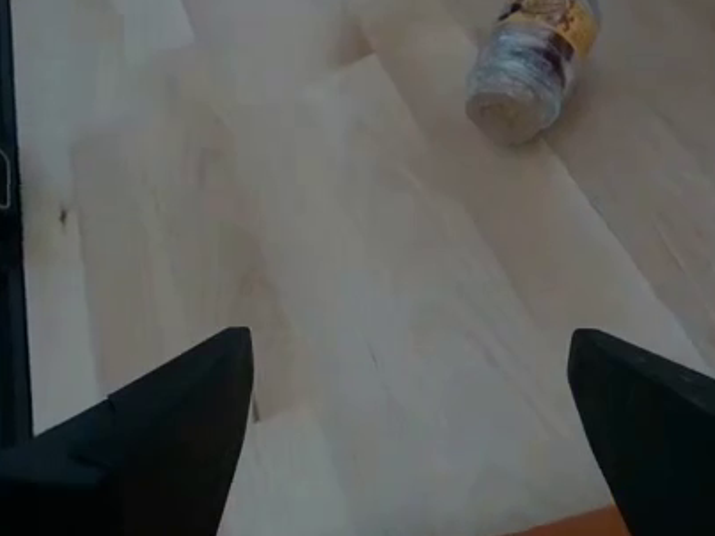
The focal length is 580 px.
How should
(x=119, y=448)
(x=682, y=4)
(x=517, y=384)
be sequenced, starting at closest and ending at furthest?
1. (x=119, y=448)
2. (x=517, y=384)
3. (x=682, y=4)

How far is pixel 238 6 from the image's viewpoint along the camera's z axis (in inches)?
13.20

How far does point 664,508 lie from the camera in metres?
0.08

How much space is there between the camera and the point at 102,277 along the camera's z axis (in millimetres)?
271

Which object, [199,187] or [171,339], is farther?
[199,187]

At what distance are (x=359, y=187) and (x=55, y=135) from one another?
191 millimetres

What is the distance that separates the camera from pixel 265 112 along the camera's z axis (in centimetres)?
29.2

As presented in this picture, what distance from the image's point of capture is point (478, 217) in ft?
0.78

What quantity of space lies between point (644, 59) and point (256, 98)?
18.6cm

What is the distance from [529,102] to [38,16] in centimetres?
34.6

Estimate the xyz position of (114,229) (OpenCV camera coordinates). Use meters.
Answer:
(-0.120, -0.019, 0.282)

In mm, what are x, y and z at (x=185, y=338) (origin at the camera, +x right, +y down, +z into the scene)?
(-74, 30, 246)

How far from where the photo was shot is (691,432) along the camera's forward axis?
7.3 centimetres

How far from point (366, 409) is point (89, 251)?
0.16 m

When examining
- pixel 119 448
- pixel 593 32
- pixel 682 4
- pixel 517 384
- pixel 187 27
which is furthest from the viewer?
pixel 187 27

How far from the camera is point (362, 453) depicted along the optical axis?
207 mm

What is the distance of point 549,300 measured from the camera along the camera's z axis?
0.21 meters

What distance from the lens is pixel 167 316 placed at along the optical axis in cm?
25.2

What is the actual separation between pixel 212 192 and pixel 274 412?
0.375 ft

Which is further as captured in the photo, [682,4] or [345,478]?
[682,4]

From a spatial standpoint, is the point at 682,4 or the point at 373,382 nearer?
the point at 373,382

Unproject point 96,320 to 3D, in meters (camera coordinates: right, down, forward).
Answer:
(-0.119, 0.024, 0.261)

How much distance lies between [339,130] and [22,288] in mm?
174
